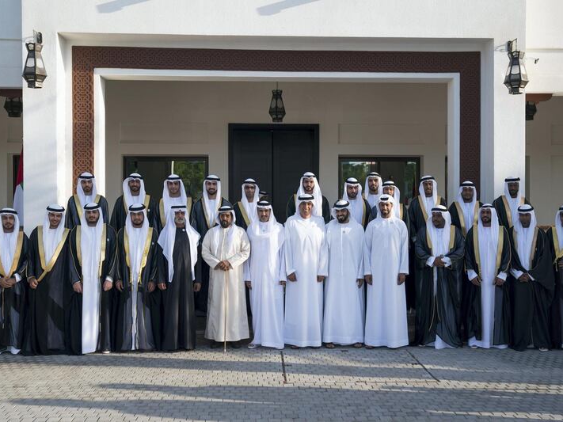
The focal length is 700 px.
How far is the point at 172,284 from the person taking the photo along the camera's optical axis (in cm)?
774

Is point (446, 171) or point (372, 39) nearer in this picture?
point (372, 39)

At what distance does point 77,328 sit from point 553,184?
8.29m

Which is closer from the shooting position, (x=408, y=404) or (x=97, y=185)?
(x=408, y=404)

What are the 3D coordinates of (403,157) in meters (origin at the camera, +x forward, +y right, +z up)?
(11.99, 2.09, 0.92)

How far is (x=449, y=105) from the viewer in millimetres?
9338

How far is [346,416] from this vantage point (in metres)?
5.43

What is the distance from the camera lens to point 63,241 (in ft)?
25.5

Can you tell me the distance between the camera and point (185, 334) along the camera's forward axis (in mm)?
7737

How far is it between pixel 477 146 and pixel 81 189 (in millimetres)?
5038

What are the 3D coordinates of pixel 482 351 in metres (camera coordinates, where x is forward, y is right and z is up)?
(7.77, 2.23, -1.56)

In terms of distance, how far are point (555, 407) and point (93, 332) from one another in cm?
470

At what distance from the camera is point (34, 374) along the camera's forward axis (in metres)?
6.77

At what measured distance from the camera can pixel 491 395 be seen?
596 cm

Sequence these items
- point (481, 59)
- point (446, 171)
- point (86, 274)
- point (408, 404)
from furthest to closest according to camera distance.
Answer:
point (446, 171) > point (481, 59) > point (86, 274) > point (408, 404)

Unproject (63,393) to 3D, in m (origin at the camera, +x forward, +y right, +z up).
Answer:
(6.05, -1.88, -1.57)

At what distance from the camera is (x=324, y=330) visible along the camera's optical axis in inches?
313

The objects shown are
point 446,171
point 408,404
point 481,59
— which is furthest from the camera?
point 446,171

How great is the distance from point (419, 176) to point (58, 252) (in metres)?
6.56

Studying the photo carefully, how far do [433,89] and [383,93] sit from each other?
0.84m

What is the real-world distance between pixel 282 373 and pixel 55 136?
4.10 meters

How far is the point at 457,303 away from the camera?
7.91 meters
